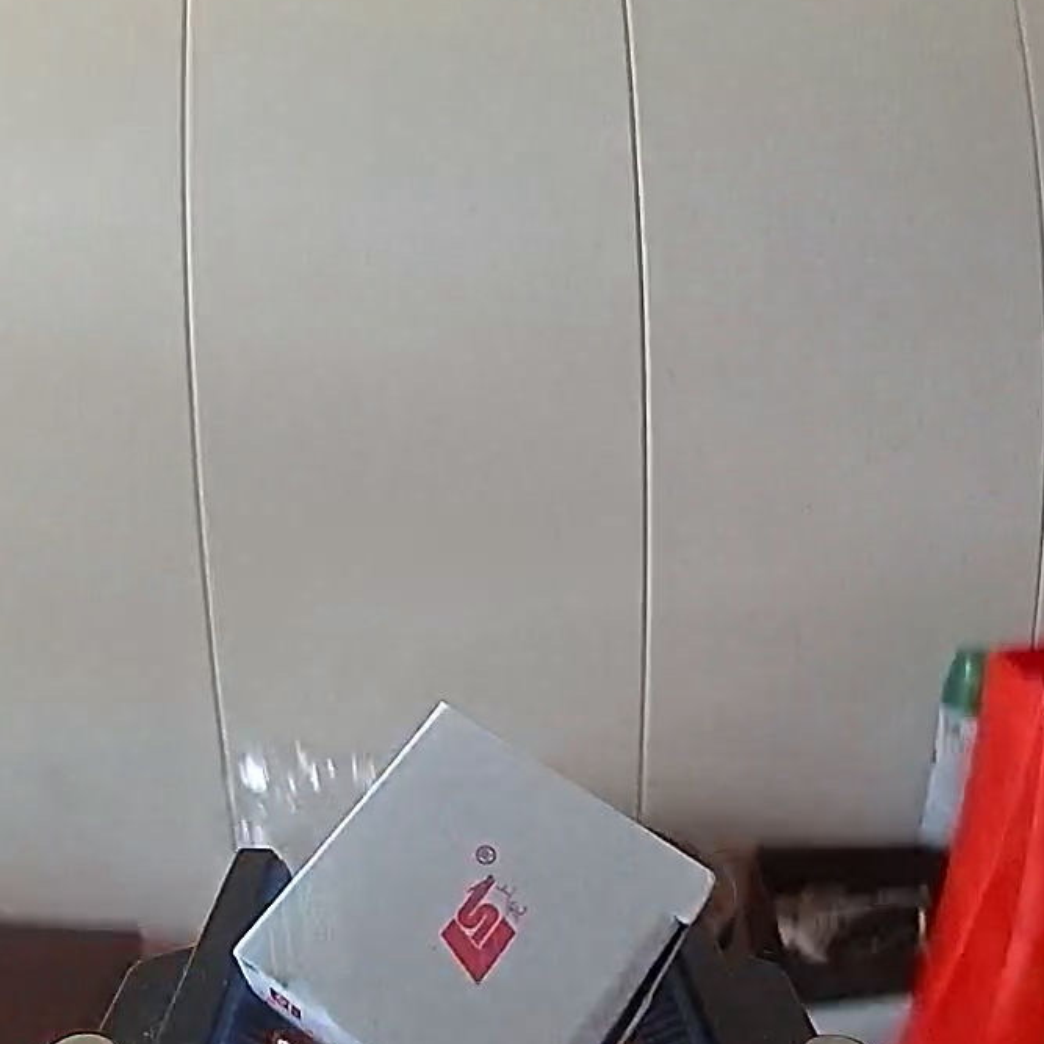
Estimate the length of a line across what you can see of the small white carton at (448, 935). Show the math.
Real size ≈ 3.2 cm
Endpoints: (318, 852), (616, 1043)
Size in the image = sqrt((616 - 318)^2 + (1043 - 852)^2) = 354 px
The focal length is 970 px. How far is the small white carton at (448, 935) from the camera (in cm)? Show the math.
Distance from the camera = focal length * real size / size in the image = 970 * 3.2 / 354 = 8.8 cm
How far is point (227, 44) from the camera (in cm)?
72.1
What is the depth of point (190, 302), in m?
0.786
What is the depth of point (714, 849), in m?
0.884
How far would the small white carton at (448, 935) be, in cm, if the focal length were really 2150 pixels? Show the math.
Distance from the camera = focal length * real size / size in the image = 2150 * 3.2 / 354 = 19.4 cm
